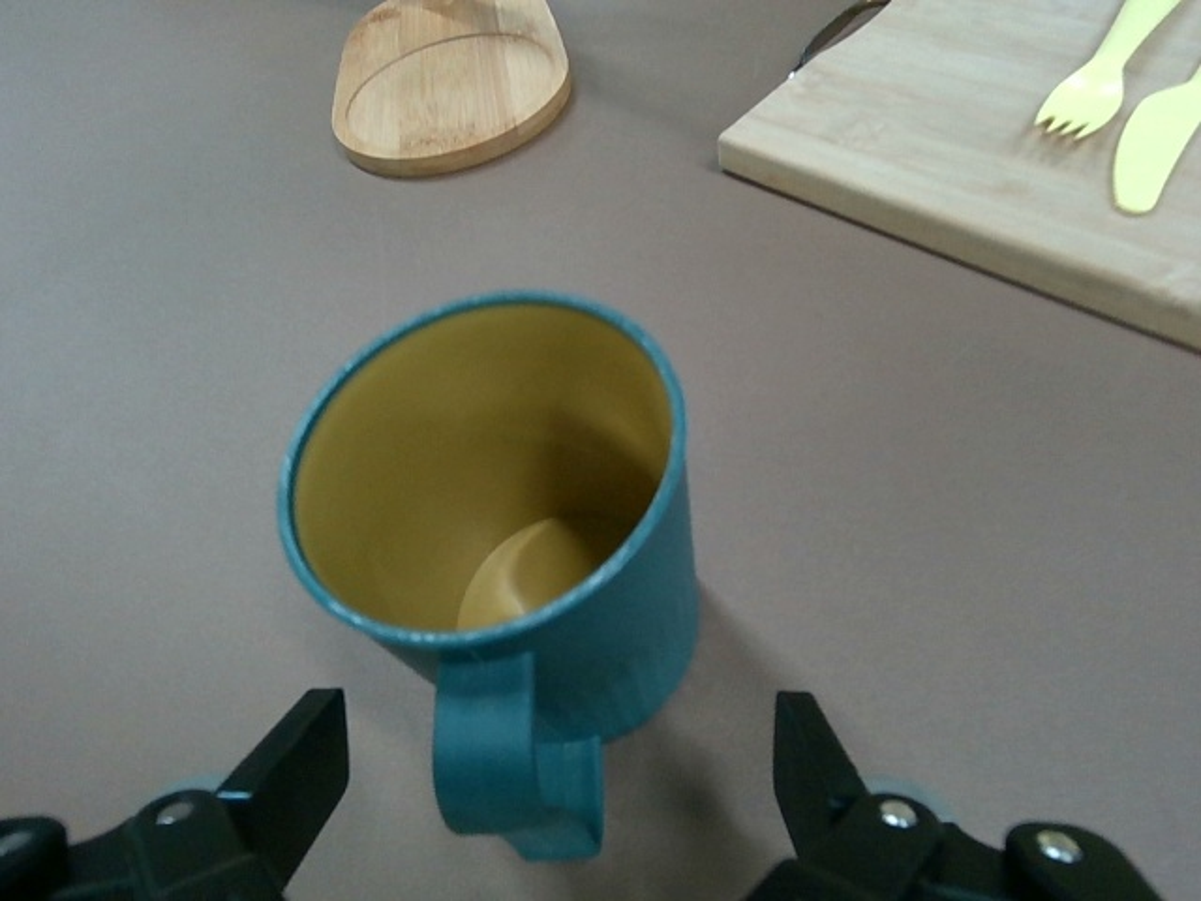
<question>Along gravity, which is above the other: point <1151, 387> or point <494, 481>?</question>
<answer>point <494, 481></answer>
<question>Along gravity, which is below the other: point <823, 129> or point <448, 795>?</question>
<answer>point <823, 129></answer>
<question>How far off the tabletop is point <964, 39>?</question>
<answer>about 0.016 m</answer>
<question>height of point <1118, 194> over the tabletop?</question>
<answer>about 0.018 m</answer>
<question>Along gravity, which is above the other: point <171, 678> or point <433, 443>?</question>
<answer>point <433, 443></answer>
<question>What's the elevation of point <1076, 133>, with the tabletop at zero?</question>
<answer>about 0.019 m</answer>
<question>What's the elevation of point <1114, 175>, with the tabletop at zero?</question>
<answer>about 0.018 m</answer>
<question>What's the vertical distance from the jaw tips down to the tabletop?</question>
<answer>about 0.040 m</answer>
